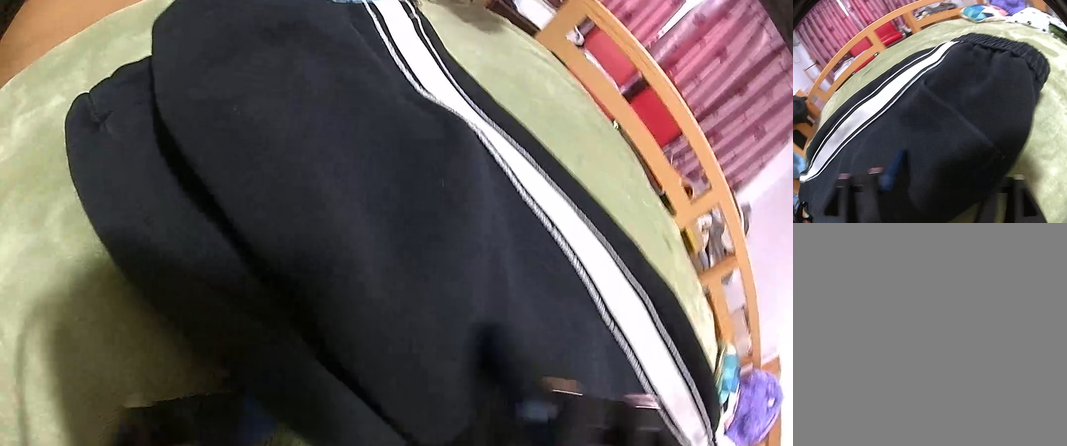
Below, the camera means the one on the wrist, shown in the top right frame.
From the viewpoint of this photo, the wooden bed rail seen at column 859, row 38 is 53.1 centimetres away.
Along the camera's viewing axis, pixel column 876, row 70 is 44.8 centimetres out.
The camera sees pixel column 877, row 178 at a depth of 6.5 centimetres.
